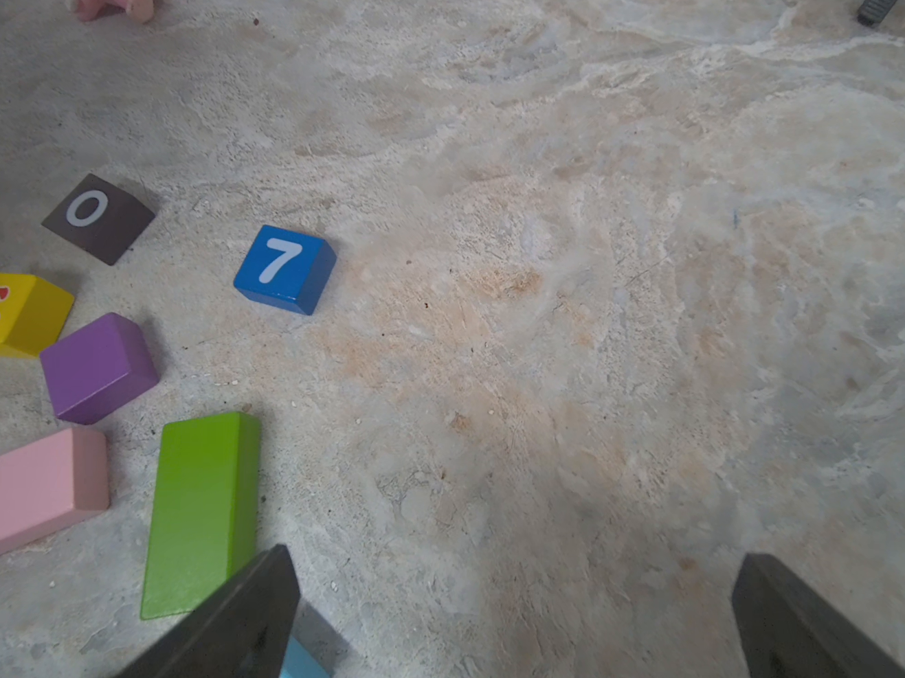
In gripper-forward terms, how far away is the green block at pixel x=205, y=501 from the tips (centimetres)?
Approx. 5.5 cm.
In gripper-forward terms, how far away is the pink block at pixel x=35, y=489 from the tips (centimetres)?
Approx. 5.9 cm.
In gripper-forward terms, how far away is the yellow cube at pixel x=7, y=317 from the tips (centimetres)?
Approx. 10.5 cm.
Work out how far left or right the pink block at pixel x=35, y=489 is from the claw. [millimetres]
About 176 mm left.
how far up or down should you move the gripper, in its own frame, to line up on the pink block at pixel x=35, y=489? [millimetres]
In the tool frame, the vertical correction needed to align with the pink block at pixel x=35, y=489 is 43 mm down.
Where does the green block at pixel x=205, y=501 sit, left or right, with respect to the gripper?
I'm going with left.
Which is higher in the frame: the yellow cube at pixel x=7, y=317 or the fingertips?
In the frame, the yellow cube at pixel x=7, y=317 appears higher than the fingertips.
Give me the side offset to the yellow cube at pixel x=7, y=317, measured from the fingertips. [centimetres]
Probably 21.1 cm left.
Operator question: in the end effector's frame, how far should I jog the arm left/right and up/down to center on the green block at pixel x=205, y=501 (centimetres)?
The gripper should go 11.1 cm left and 4.3 cm down.
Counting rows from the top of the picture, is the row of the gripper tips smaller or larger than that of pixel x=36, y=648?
The row number is smaller for the gripper tips.
